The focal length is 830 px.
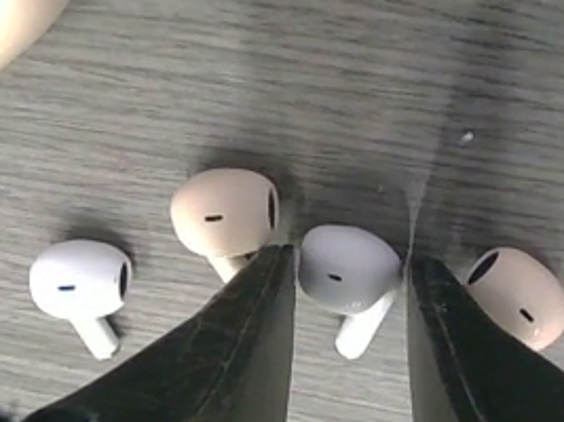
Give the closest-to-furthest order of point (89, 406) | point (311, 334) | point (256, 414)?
point (89, 406)
point (256, 414)
point (311, 334)

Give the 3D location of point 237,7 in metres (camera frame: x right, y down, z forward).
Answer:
(-0.007, -0.031, 0.128)

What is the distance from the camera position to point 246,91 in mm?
136

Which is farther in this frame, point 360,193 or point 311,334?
point 311,334

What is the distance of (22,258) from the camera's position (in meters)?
0.173

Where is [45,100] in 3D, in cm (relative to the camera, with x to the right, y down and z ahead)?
(-4.1, -1.9, 14.8)

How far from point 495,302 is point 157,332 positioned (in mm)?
75

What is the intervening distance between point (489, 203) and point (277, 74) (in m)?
0.041

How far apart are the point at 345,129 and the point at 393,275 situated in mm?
28

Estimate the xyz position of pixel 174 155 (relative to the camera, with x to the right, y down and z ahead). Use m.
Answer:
(-0.019, -0.010, 0.147)

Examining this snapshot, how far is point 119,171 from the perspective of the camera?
0.501 ft

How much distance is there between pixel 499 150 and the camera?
0.130 metres

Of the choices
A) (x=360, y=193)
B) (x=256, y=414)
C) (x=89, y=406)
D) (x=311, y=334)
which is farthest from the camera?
(x=311, y=334)

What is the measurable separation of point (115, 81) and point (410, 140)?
0.166 ft

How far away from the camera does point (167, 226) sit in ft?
0.518

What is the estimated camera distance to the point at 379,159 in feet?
0.450

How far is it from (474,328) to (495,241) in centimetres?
4.0

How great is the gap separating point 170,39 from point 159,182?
0.029 m

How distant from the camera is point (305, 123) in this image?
0.448 feet

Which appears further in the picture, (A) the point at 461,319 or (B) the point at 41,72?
(B) the point at 41,72

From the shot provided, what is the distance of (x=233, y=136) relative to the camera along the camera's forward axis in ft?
0.466

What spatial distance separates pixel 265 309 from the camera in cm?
11.7
